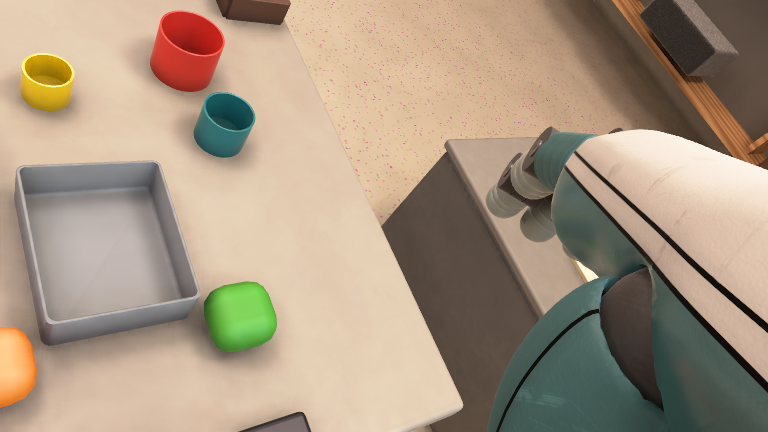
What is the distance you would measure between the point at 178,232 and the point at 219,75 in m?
0.366

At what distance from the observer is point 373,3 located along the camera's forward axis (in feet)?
9.917

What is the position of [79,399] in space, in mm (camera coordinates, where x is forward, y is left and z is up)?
(629, 319, -192)

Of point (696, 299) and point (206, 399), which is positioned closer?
point (696, 299)

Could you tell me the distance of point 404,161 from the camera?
2454 mm

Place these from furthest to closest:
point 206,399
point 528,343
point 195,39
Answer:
point 195,39, point 206,399, point 528,343

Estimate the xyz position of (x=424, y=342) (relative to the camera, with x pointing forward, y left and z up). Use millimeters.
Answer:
(886, -60, -187)

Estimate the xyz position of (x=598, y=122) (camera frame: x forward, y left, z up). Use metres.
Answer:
(3.476, -1.243, 0.542)

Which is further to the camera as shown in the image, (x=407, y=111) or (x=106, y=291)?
(x=407, y=111)

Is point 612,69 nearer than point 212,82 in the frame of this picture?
No

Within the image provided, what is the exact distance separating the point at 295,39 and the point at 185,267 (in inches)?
79.40

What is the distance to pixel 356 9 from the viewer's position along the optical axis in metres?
2.917

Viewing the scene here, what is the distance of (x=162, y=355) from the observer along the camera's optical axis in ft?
2.280

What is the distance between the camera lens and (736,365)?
6.2cm

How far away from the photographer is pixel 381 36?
2.889 metres

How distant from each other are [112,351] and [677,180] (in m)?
0.694

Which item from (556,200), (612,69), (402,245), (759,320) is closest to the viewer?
(759,320)

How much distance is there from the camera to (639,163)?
10.4 centimetres

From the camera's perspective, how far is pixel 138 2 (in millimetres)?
996

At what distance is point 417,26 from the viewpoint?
3103 millimetres

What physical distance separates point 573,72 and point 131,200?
3.381 metres

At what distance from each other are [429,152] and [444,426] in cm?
120.3

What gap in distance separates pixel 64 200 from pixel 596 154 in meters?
0.756
